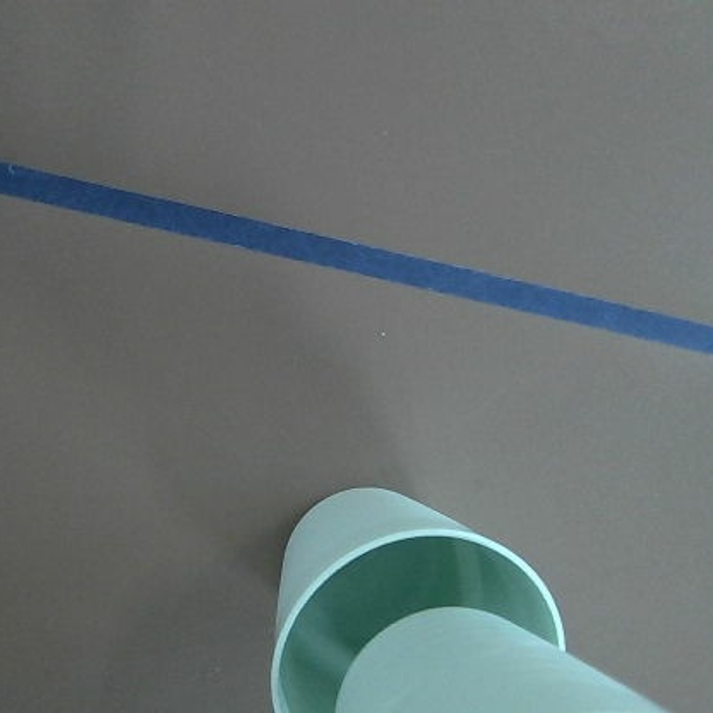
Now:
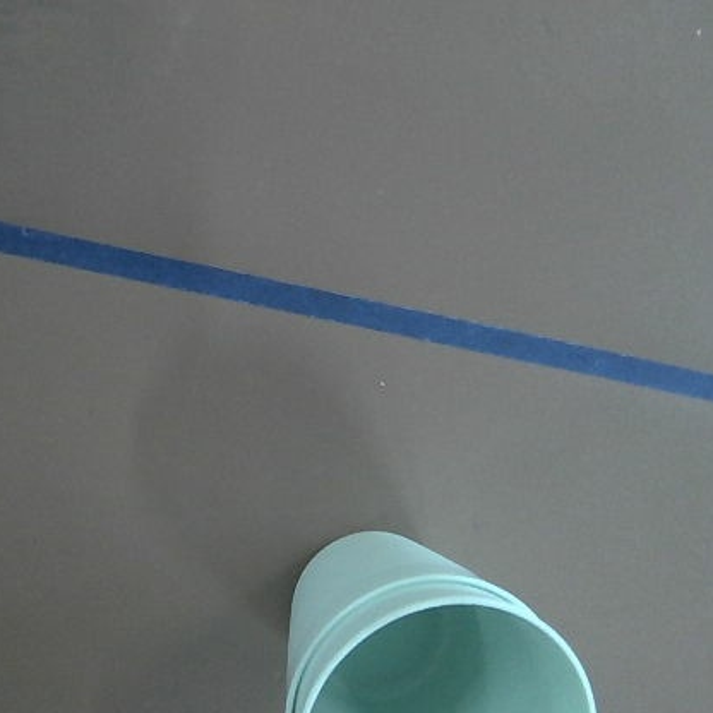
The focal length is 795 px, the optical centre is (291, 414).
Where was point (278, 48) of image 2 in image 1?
out of view
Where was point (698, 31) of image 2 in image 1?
out of view
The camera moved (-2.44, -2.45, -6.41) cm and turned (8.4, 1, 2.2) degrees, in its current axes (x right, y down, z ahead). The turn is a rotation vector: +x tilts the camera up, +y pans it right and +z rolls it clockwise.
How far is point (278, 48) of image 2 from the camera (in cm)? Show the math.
Match in image 1: out of view, so can't triangulate
Depth ≈ 28.2 cm
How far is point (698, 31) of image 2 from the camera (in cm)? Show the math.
Match in image 1: out of view, so can't triangulate
Depth ≈ 29.9 cm
